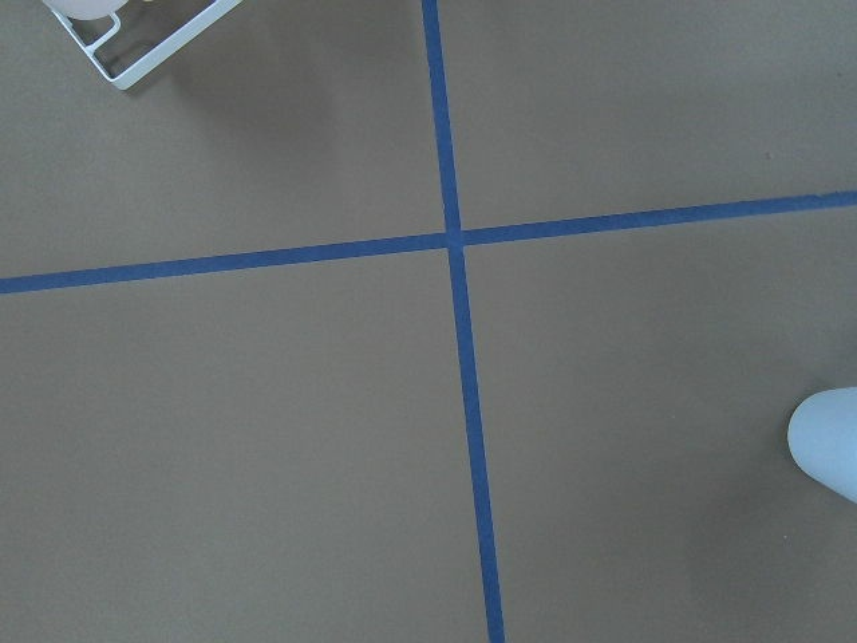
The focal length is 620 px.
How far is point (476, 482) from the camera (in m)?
0.40
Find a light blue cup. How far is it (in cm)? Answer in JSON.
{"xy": [829, 440], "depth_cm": 34.2}
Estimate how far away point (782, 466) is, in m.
0.39
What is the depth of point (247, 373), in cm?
39.8
